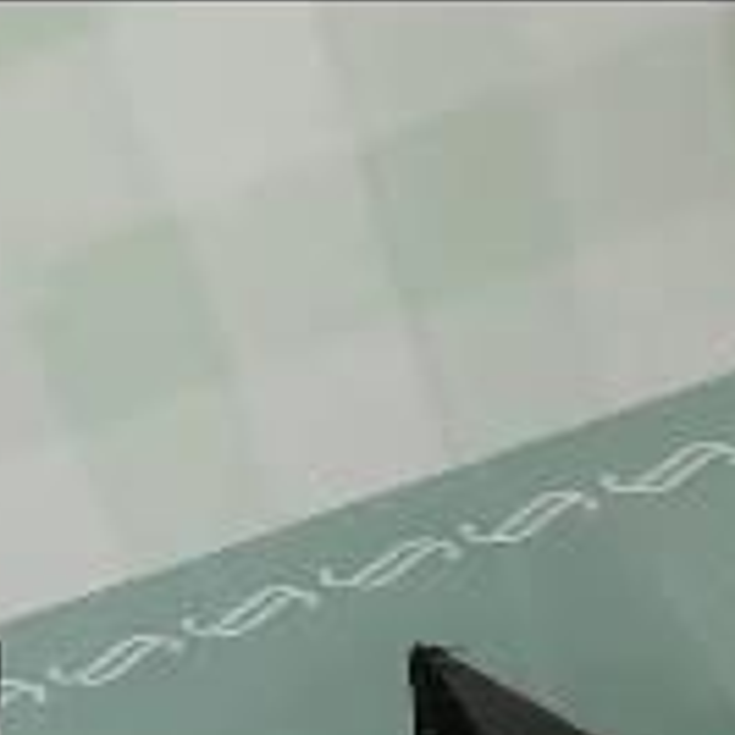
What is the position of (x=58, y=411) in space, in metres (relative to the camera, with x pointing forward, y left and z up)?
(0.290, 0.068, -0.010)

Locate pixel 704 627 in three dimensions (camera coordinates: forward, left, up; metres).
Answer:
(0.332, -0.083, -0.064)

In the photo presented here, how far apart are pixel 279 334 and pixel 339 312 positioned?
0.046ft

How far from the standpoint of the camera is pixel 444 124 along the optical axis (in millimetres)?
285

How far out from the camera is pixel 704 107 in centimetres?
29.3

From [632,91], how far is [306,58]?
0.07m

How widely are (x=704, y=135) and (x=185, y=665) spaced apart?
0.17m

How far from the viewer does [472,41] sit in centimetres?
28.1

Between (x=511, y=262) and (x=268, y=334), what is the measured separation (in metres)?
0.06

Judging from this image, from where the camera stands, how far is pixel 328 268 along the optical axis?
11.42 inches

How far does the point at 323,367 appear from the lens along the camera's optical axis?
0.973 feet

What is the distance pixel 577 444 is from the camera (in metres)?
0.31

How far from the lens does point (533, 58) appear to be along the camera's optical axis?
284 mm

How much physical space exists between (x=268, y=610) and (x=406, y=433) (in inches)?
2.13

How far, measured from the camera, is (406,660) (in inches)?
12.66

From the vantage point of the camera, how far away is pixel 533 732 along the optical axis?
0.319 ft

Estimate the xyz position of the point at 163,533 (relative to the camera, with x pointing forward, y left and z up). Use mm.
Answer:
(303, 47, -38)

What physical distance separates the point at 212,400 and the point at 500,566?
8.1 centimetres
